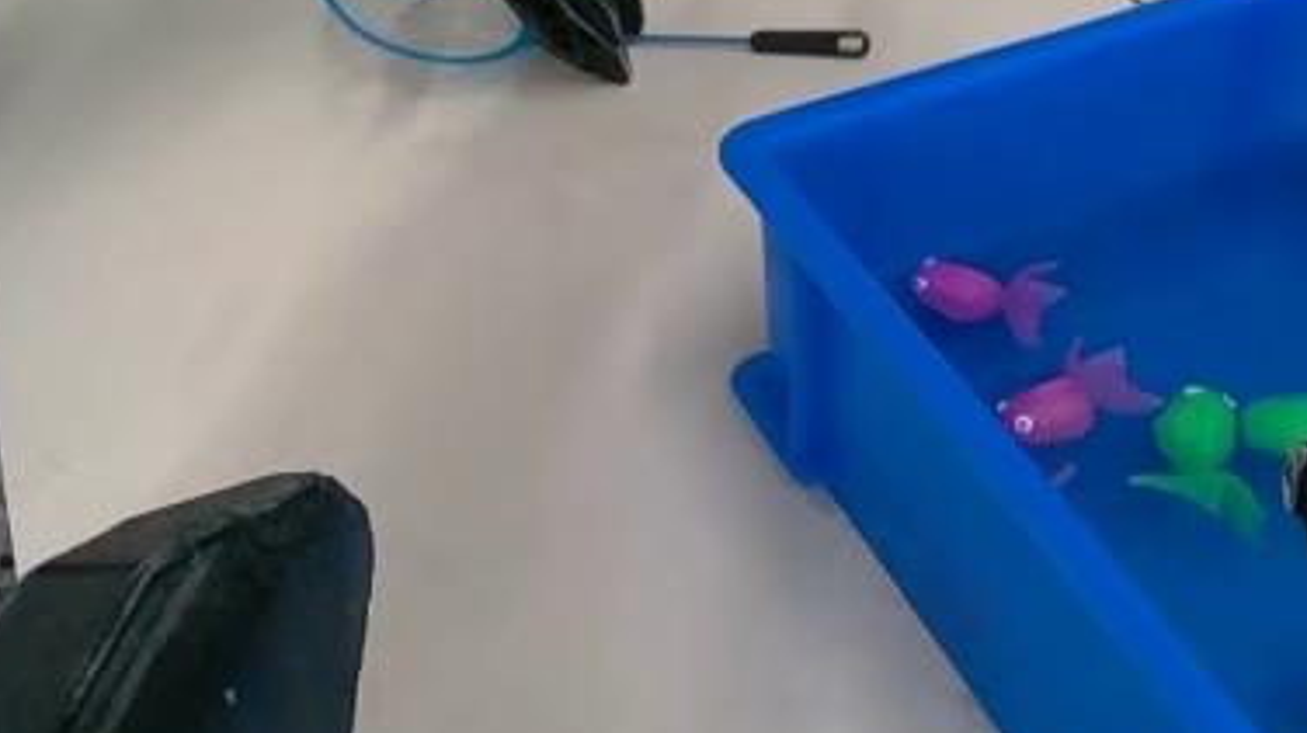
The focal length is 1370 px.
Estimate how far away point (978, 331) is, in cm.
34.6
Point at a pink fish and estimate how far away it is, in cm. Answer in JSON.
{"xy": [954, 290], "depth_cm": 34.0}
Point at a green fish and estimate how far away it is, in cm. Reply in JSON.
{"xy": [1194, 429], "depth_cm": 31.0}
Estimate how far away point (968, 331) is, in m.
0.347
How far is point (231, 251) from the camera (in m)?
0.407
